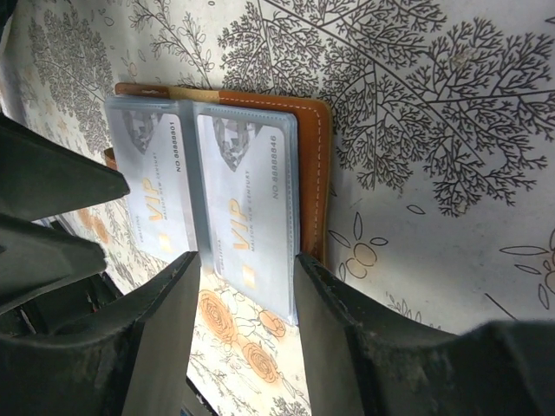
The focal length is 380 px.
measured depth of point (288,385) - 21 centimetres
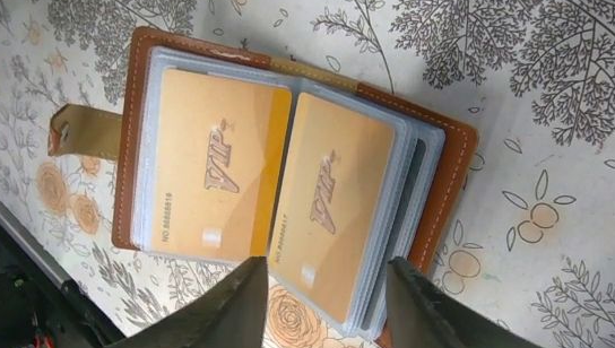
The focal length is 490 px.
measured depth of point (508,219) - 18 centimetres
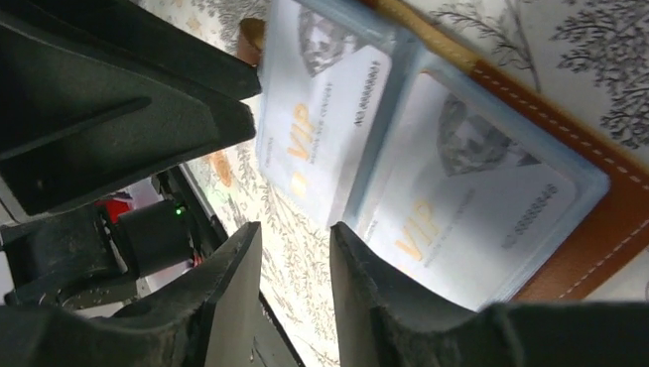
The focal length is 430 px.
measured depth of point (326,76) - 15 centimetres
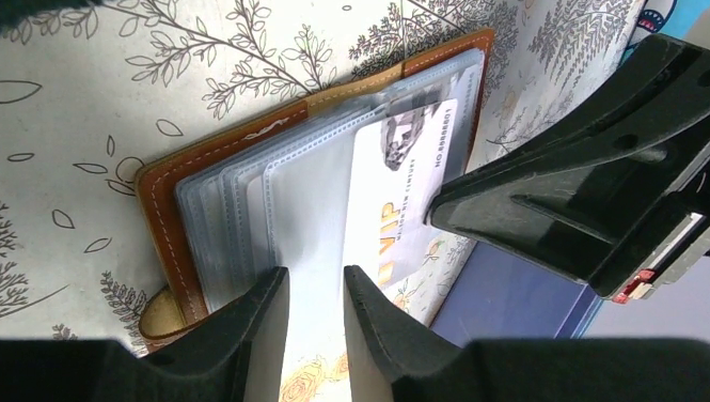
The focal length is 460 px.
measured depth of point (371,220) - 18 centimetres
